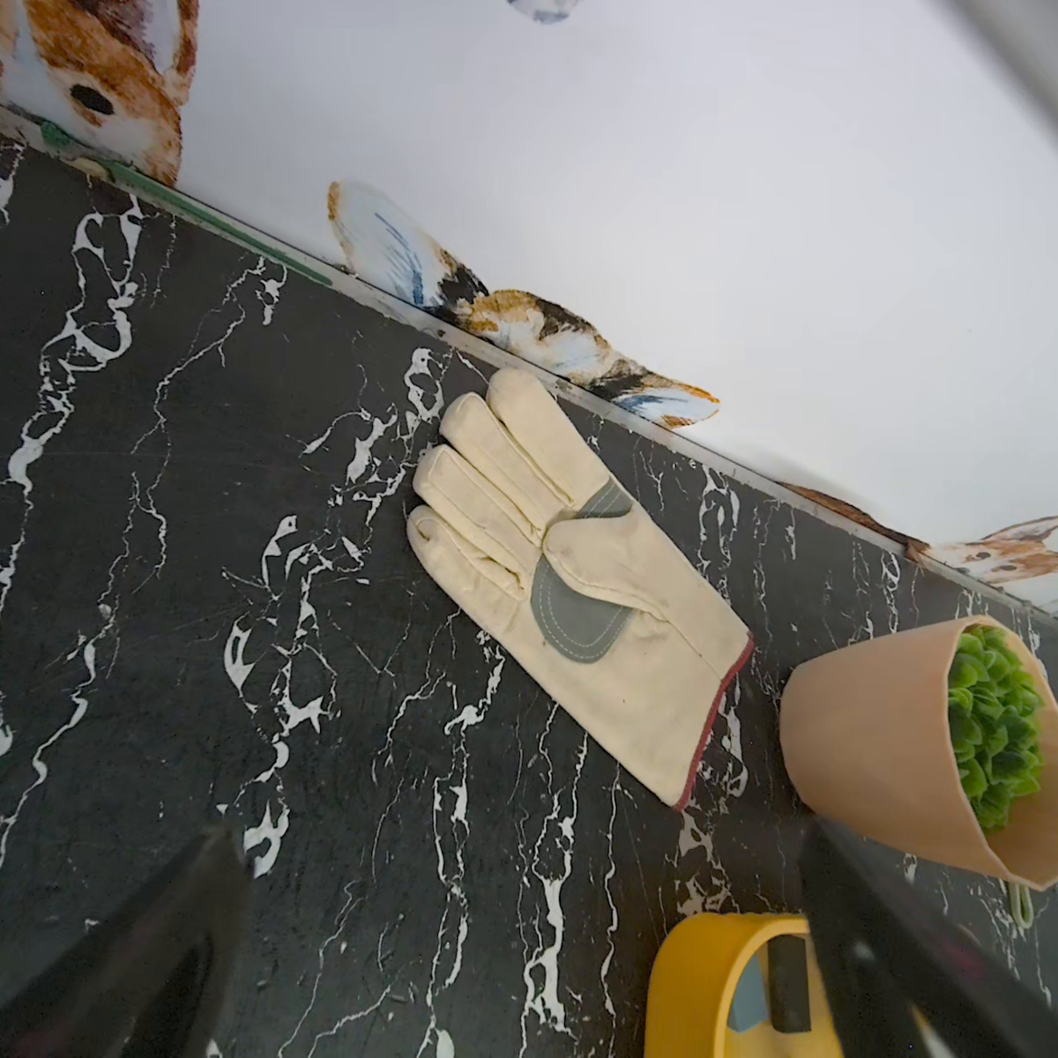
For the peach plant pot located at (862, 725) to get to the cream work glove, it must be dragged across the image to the left.
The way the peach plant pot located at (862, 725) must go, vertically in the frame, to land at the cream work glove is up.
